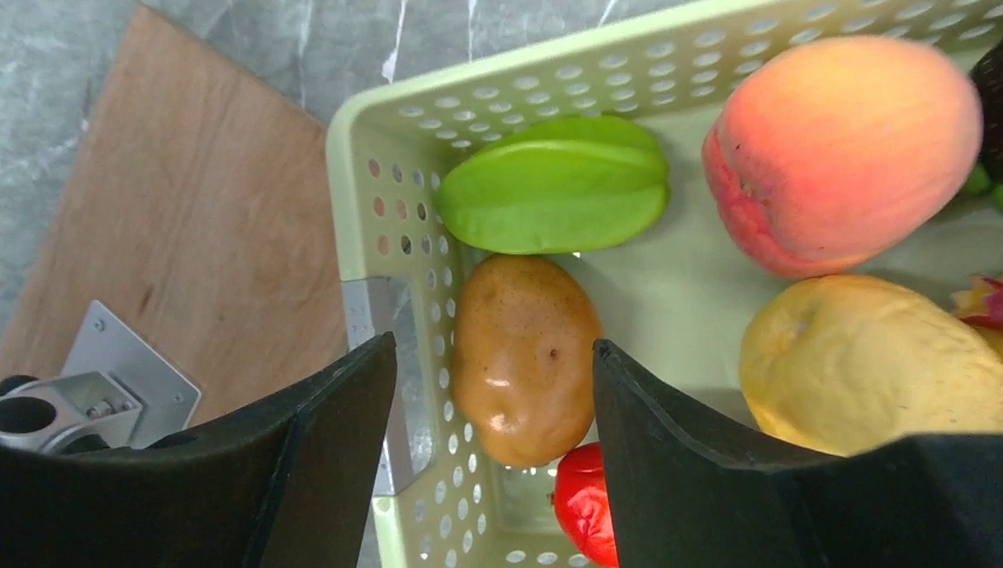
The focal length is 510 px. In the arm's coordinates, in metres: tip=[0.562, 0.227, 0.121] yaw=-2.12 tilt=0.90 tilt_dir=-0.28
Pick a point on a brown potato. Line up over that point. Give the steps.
Brown potato: at (524, 355)
Where the gripper would land: (536, 329)
Error right in the picture ≈ -0.005 m
Error up in the picture ≈ -0.010 m
Picture right, in the arm's axes = (cos(yaw), sin(yaw)) = (cos(-2.12), sin(-2.12)) = (-0.522, -0.853)
Picture up, in the arm's axes = (-sin(yaw), cos(yaw)) = (0.853, -0.522)
Move = error right × picture right + error up × picture up = -0.005 × (-0.522, -0.853) + (-0.010) × (0.853, -0.522) = (-0.006, 0.009) m
New position = tip + move = (0.562, 0.227) + (-0.006, 0.009) = (0.556, 0.236) m
Distance to move = √((-0.006)² + 0.009²) = 0.011 m
Already lined up (within 0.02 m)? 0.011 < 0.02, so yes
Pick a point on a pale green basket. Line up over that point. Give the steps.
Pale green basket: at (355, 154)
Where the gripper would land: (536, 329)
Error right in the picture ≈ -0.060 m
Error up in the picture ≈ 0.064 m
Picture right, in the arm's axes = (cos(yaw), sin(yaw)) = (cos(-2.12), sin(-2.12)) = (-0.522, -0.853)
Picture up, in the arm's axes = (-sin(yaw), cos(yaw)) = (0.853, -0.522)
Move = error right × picture right + error up × picture up = -0.060 × (-0.522, -0.853) + 0.064 × (0.853, -0.522) = (0.086, 0.018) m
New position = tip + move = (0.562, 0.227) + (0.086, 0.018) = (0.648, 0.245) m
Distance to move = √(0.086² + 0.018²) = 0.088 m
Already lined up (within 0.02 m)? 0.088 ≥ 0.02, so no
